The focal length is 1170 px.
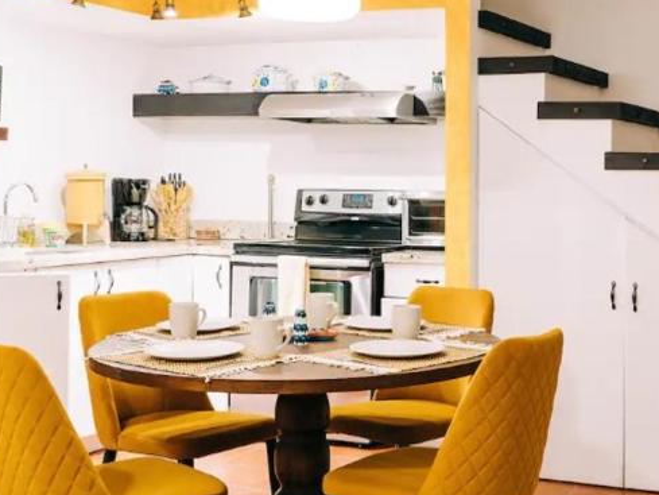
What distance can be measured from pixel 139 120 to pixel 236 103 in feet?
2.58

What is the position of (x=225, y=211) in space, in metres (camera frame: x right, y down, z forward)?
(-0.60, -0.21, 6.88)

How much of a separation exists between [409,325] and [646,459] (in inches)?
71.2

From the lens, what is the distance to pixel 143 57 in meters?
6.90

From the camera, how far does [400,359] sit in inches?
128

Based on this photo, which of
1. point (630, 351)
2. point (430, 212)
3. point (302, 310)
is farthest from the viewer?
point (430, 212)

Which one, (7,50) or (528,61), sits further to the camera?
(7,50)

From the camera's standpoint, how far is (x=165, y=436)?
3758 millimetres

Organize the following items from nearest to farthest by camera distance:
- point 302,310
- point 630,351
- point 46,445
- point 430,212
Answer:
point 46,445 < point 302,310 < point 630,351 < point 430,212

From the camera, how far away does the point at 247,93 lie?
636 cm

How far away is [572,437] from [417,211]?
1458 mm

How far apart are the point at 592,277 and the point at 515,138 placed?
71 centimetres

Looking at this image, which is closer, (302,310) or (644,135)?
(302,310)

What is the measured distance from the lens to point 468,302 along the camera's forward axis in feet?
13.8

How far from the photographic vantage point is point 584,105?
5.02 m

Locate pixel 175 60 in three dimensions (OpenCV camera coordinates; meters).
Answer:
(-0.89, -1.10, 6.93)

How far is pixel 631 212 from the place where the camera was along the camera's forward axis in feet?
16.2

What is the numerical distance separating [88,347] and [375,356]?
1.17m

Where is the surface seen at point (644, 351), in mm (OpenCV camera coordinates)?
(1350, 444, 4907)

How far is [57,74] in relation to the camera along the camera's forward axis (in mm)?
6320

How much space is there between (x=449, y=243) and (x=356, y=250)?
2.06 ft

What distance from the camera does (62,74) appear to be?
6.35 metres

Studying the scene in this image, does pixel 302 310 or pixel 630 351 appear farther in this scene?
pixel 630 351
